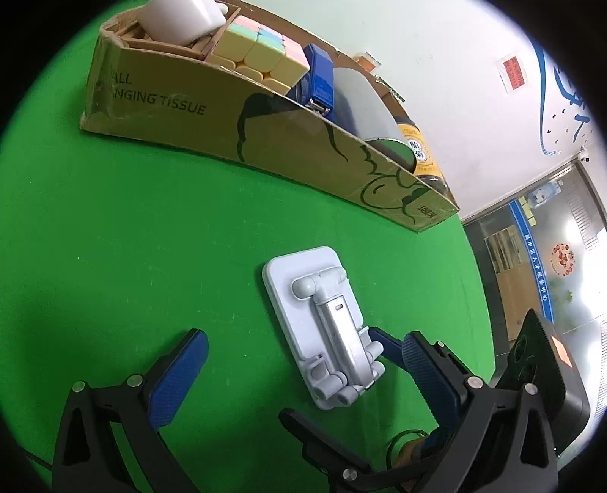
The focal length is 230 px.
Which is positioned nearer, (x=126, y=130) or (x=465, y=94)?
(x=126, y=130)

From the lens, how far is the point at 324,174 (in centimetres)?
18.7

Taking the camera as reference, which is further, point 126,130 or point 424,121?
point 424,121

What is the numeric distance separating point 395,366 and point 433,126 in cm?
129.0

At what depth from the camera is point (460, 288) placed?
0.396m

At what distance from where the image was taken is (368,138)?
0.539ft

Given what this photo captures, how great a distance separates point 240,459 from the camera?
0.302 feet

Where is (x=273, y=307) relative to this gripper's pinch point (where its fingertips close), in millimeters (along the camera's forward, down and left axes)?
(11, -7, 18)

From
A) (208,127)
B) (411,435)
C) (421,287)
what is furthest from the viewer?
(421,287)

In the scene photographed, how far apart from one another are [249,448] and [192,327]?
7.7 cm

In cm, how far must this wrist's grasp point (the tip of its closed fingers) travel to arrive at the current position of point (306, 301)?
1.5

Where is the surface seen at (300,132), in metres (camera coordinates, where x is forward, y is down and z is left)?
(0.141, -0.087, 0.002)

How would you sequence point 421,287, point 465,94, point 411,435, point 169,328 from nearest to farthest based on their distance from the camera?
point 169,328, point 411,435, point 421,287, point 465,94

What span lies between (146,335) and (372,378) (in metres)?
0.135

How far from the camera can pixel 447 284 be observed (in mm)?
348

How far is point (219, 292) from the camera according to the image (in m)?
0.125

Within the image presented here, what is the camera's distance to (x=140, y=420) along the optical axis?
0.044 m

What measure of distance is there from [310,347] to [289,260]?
0.054m

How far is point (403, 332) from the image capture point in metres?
0.217

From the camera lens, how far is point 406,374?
7.82 inches

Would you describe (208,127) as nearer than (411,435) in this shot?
Yes

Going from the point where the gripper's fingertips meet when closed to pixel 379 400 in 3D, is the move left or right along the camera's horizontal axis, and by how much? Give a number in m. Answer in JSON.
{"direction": "right", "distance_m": 0.065}

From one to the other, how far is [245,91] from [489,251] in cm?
249.1

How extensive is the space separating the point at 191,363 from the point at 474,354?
50.9cm

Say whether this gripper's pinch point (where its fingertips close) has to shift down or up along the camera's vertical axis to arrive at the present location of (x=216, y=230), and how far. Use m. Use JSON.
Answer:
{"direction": "up", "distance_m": 0.054}

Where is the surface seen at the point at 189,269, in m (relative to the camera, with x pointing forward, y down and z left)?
(0.118, 0.004, 0.062)

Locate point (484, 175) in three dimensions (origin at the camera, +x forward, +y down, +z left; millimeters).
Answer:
(1308, -670, -1394)
